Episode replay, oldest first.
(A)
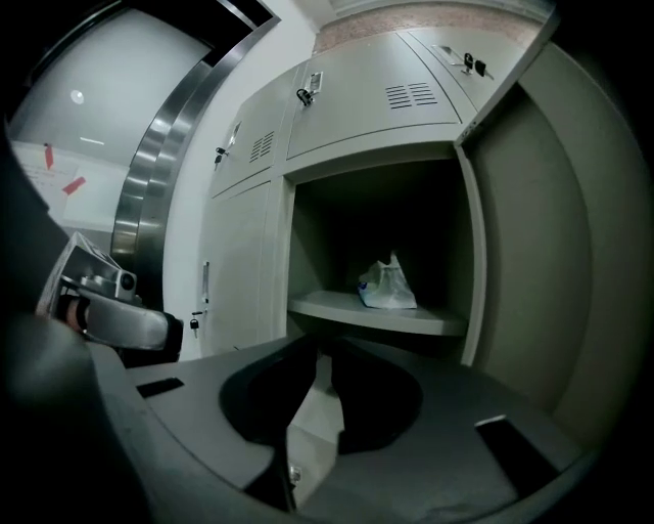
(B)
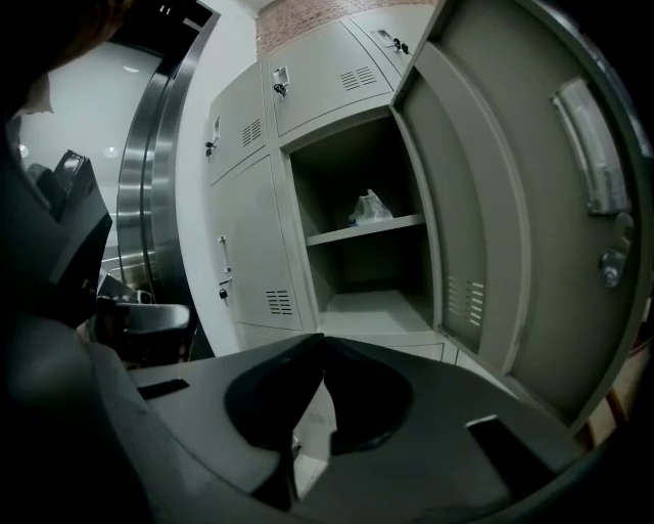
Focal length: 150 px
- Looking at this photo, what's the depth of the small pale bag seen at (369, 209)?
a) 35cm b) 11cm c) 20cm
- a) 35cm
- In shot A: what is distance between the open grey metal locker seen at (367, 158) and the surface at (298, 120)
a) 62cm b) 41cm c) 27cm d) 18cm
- d) 18cm
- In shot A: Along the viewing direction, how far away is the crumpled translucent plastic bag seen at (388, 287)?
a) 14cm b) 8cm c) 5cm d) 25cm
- d) 25cm
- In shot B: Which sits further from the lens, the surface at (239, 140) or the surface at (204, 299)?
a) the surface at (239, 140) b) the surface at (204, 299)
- b) the surface at (204, 299)
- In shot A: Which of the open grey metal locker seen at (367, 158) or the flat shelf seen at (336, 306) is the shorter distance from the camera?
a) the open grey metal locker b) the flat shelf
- a) the open grey metal locker
